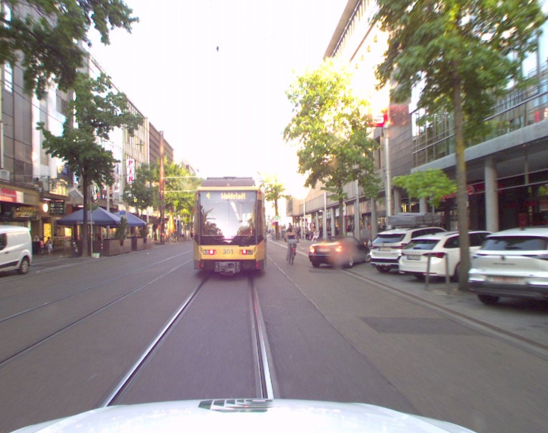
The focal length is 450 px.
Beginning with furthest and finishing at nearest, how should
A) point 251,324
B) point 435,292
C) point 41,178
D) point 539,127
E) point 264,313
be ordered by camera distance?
point 41,178 > point 539,127 > point 435,292 > point 264,313 > point 251,324

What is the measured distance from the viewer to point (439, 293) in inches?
466

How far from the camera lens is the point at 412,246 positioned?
1401 centimetres

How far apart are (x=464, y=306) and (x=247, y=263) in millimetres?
6791

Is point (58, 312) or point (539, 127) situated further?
point (539, 127)

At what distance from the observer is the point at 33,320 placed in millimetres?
7656

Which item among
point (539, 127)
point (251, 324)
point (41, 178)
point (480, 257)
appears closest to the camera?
point (251, 324)

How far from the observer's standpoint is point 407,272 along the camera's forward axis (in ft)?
45.5

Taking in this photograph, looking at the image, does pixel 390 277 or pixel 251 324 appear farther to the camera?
pixel 390 277

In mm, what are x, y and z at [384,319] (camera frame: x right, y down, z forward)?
(1886, 1786, 8112)

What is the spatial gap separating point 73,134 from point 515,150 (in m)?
20.5

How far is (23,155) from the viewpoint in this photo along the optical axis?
27090 millimetres

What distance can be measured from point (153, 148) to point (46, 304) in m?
60.9

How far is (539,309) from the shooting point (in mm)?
9231

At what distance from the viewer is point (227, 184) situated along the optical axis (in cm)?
1493

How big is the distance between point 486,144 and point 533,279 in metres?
10.2

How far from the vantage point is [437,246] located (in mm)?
13575

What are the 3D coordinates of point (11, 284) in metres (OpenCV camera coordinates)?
(-8.26, 2.09, 13.41)

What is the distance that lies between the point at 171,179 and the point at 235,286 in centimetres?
4588

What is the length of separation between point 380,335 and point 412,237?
9.86 metres

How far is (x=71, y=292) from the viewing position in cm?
1125

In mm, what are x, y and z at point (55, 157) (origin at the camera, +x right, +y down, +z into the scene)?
(-13592, -3598, 26959)

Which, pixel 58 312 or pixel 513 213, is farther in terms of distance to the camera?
pixel 513 213
